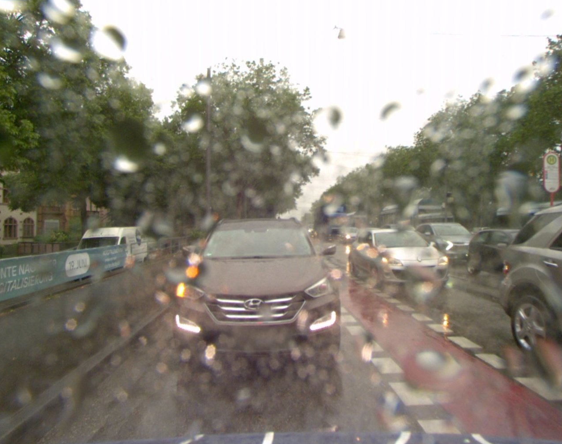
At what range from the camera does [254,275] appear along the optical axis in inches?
185

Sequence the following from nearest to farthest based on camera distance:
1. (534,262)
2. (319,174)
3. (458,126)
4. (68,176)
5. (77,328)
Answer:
(534,262)
(77,328)
(68,176)
(319,174)
(458,126)

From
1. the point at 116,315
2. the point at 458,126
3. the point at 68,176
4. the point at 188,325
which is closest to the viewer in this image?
the point at 188,325

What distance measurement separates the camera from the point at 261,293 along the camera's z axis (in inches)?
163

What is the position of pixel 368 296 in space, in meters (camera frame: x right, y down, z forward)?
(2.07, 1.78, 9.63)

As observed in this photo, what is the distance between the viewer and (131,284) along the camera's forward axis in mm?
10848

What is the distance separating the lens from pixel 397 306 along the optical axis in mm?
8569

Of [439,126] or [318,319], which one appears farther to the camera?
[439,126]

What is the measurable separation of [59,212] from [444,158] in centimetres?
5067

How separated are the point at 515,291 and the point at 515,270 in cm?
30

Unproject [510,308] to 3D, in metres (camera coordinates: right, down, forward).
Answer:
(2.72, 1.03, 4.86)

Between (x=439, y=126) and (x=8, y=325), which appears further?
(x=439, y=126)

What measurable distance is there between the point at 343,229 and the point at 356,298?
2936 cm

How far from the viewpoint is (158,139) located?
32771mm

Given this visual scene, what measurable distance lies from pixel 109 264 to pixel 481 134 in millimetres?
49317

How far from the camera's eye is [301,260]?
20.2ft

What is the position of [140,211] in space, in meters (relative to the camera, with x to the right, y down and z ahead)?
(-13.72, -0.96, 38.66)

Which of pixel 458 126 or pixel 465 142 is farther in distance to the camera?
pixel 458 126

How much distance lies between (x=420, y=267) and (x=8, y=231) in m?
44.2

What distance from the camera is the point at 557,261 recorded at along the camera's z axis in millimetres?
4297

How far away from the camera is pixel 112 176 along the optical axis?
28100 millimetres

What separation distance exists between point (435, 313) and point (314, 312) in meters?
4.26

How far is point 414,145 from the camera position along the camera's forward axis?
74656 mm
